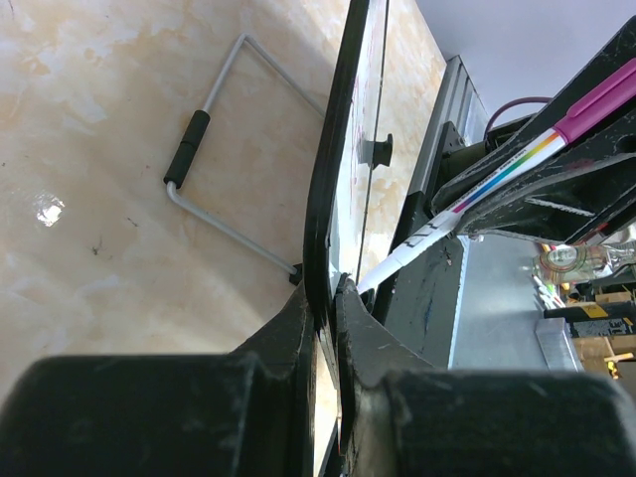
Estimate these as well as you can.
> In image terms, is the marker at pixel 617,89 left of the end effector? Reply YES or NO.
NO
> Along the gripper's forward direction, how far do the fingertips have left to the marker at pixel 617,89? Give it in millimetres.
78 millimetres
